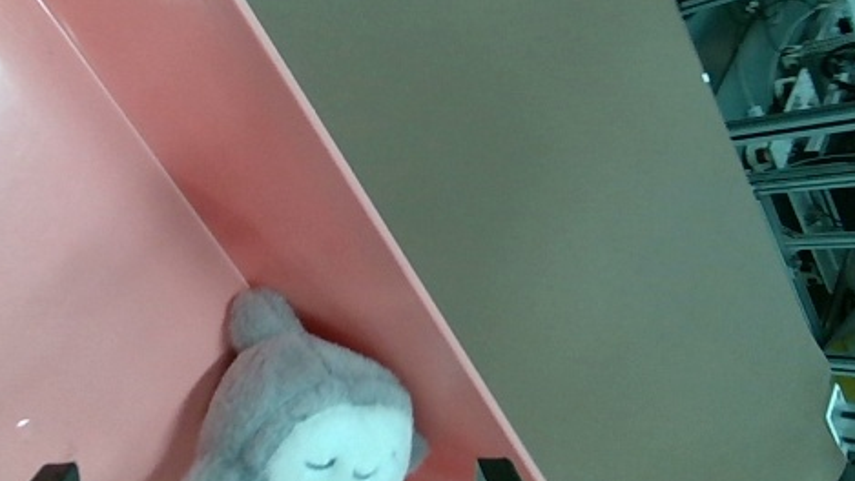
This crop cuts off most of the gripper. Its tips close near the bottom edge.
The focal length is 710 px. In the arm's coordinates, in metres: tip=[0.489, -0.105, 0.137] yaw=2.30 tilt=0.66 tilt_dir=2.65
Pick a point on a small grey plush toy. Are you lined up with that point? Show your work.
Small grey plush toy: pixel (310, 445)
Going straight down, the gripper lands at: (83, 403)
Error right in the image ≈ 0.062 m
Error up in the image ≈ -0.014 m
Image right, in the arm's axes = (cos(yaw), sin(yaw)) = (cos(2.30), sin(2.30)) = (-0.666, 0.746)
Image up, in the arm's axes = (-sin(yaw), cos(yaw)) = (-0.746, -0.666)
Move = error right × image right + error up × image up = 0.062 × (-0.666, 0.746) + (-0.014) × (-0.746, -0.666) = (-0.031, 0.056) m
Goal = tip + move = (0.489, -0.105) + (-0.031, 0.056) = (0.458, -0.049) m
Distance to move = √((-0.031)² + 0.056²) = 0.064 m
Lined up (within 0.02 m)? 0.064 ≥ 0.02, so no
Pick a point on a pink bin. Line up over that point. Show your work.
Pink bin: pixel (31, 139)
Going straight down, the gripper lands at: (83, 403)
Error right in the image ≈ -0.023 m
Error up in the image ≈ 0.102 m
Image right, in the arm's axes = (cos(yaw), sin(yaw)) = (cos(2.30), sin(2.30)) = (-0.666, 0.746)
Image up, in the arm's axes = (-sin(yaw), cos(yaw)) = (-0.746, -0.666)
Move = error right × image right + error up × image up = -0.023 × (-0.666, 0.746) + 0.102 × (-0.746, -0.666) = (-0.061, -0.085) m
Goal = tip + move = (0.489, -0.105) + (-0.061, -0.085) = (0.428, -0.190) m
Distance to move = √((-0.061)² + (-0.085)²) = 0.105 m
Lined up to begin with (within 0.02 m)? 0.105 ≥ 0.02, so no
